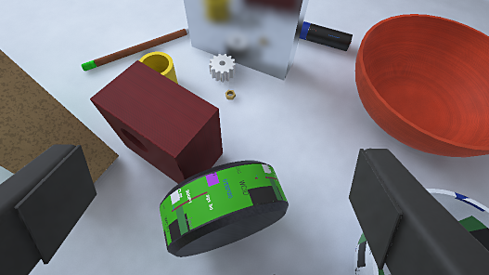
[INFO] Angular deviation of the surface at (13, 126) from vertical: 24 deg
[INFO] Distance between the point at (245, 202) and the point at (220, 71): 174 millimeters
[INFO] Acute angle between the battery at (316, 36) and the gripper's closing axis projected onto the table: 19 deg
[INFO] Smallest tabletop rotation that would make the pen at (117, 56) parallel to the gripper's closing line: 32 deg
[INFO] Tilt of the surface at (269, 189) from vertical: 47 deg
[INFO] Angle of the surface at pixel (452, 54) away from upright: 27 deg
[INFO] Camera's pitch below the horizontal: 63 deg
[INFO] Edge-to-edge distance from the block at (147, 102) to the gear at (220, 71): 67 millimeters
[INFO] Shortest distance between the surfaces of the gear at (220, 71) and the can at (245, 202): 126 millimeters
